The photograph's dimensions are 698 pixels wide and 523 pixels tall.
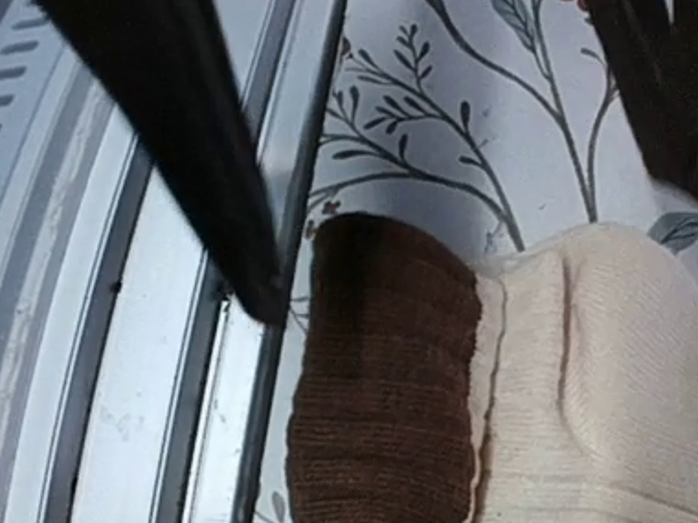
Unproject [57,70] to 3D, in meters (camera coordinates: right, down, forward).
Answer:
(-0.091, -0.059, 0.175)

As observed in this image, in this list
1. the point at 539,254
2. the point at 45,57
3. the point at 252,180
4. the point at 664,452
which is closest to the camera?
the point at 252,180

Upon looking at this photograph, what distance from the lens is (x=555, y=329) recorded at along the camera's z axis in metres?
0.114

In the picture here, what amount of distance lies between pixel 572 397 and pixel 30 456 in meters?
0.121

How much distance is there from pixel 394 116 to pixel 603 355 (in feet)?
0.245

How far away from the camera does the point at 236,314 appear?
0.137 meters

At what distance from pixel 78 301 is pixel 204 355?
3.8cm

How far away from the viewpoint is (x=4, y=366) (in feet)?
0.462

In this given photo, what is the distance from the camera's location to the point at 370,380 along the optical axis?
0.098 metres

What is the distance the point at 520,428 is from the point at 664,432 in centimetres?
2.8

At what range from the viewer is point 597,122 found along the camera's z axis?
0.137 m

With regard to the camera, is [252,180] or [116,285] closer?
[252,180]

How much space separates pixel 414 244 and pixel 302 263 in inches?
1.46

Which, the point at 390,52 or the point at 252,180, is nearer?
the point at 252,180

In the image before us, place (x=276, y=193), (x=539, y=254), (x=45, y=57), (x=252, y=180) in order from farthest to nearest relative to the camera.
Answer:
(x=45, y=57)
(x=276, y=193)
(x=539, y=254)
(x=252, y=180)

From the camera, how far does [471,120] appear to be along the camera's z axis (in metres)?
0.143

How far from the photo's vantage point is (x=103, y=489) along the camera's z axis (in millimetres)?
127

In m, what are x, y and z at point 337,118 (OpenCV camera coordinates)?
(-0.003, -0.035, 0.151)

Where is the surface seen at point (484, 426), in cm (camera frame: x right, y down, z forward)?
(2.5, 3.0, 11.0)

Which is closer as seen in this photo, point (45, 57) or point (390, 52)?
point (390, 52)

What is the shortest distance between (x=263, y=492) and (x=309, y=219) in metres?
0.061

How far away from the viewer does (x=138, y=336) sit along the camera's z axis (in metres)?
0.139

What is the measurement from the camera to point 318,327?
104 millimetres
